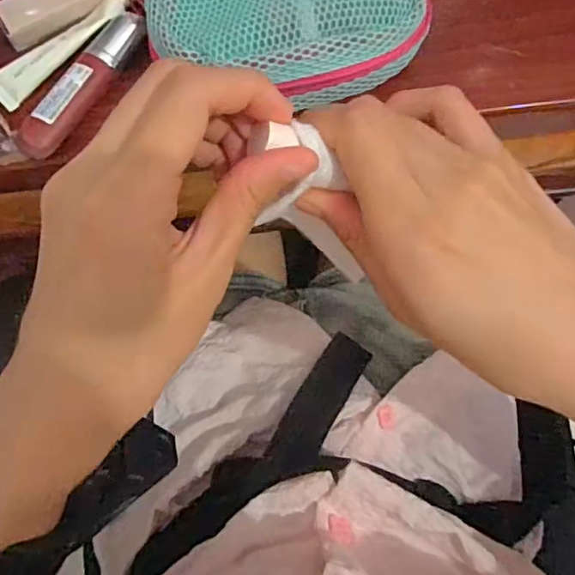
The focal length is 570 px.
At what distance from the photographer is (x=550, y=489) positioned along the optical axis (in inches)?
23.29

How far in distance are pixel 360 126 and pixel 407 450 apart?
299mm

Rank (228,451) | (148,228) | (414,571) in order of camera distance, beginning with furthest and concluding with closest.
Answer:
(228,451) > (414,571) > (148,228)

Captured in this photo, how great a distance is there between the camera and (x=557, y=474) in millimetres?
589

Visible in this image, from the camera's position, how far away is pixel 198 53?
26.3 cm

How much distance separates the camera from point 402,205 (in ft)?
0.595

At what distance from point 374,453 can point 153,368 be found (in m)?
0.271

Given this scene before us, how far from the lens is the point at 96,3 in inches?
12.70

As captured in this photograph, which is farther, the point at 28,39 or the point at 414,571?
the point at 414,571

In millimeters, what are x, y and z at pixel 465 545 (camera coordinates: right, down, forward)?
(102, 145, 356)

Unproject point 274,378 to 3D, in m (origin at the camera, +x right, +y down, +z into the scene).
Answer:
(-0.011, 0.065, 0.444)

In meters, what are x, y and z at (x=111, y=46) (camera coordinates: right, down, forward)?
(-0.102, -0.140, 0.312)

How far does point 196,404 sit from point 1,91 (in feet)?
0.853

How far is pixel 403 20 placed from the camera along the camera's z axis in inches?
10.90

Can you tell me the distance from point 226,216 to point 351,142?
4.7cm

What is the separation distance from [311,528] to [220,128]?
0.256 meters

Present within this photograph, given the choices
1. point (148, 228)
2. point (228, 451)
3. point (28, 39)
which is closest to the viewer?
point (148, 228)

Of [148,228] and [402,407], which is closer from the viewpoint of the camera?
[148,228]

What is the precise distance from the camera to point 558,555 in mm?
578

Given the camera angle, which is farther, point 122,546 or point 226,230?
point 122,546

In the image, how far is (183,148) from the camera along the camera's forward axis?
0.512 ft

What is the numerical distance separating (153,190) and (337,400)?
0.293m

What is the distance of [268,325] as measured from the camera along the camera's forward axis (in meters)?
0.470
